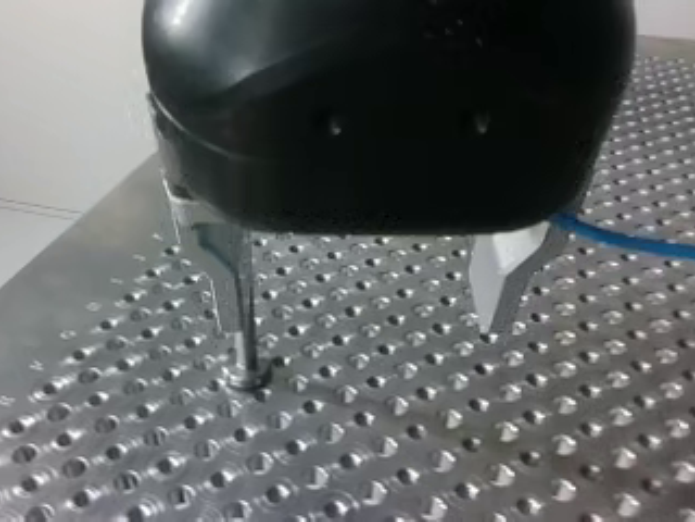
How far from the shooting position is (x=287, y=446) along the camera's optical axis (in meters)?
0.236

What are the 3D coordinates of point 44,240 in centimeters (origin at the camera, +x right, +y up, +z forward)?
(-71.6, 4.9, 153.3)

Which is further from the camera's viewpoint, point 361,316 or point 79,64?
point 79,64

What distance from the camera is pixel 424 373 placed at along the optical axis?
0.269 meters

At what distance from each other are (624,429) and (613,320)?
0.068 metres

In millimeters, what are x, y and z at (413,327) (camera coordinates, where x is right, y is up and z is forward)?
(29, -29, 291)

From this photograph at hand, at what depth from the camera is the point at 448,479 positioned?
0.746 ft

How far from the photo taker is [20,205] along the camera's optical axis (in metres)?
1.624

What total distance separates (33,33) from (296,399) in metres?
1.327

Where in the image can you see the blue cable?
(661, 249)

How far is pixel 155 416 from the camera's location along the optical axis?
0.245 m

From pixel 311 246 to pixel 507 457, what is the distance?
5.89 inches

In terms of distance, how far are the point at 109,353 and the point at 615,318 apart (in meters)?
0.223

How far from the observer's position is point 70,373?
0.261m

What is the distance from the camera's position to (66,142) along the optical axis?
1.460 metres

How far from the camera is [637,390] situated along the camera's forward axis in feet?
0.868

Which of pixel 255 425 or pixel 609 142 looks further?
pixel 609 142

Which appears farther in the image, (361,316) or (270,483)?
(361,316)
